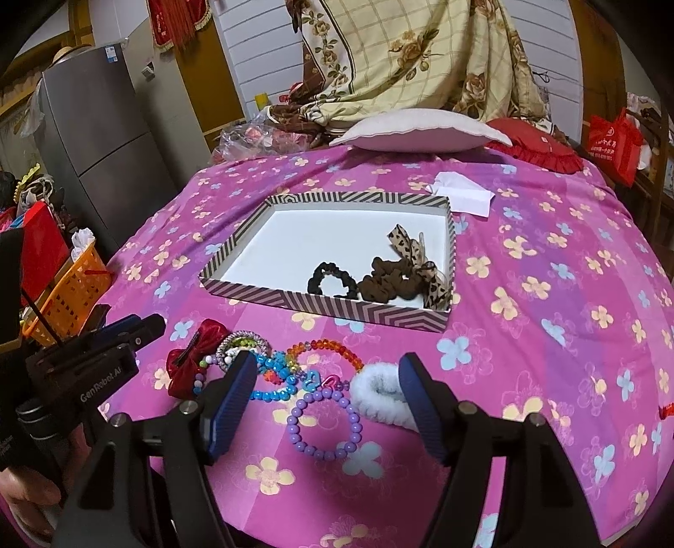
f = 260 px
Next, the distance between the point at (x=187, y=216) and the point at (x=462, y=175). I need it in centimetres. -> ~69.3 cm
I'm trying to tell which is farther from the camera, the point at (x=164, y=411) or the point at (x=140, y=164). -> the point at (x=140, y=164)
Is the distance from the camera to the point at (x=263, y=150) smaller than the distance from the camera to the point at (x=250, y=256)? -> no
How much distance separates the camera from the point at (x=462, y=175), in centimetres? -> ~44.9 cm
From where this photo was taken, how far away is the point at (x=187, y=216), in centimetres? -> ~62.4 cm
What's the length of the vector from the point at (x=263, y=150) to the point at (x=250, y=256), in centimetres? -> ~73.4 cm
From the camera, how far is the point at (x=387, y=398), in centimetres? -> ~17.2 cm
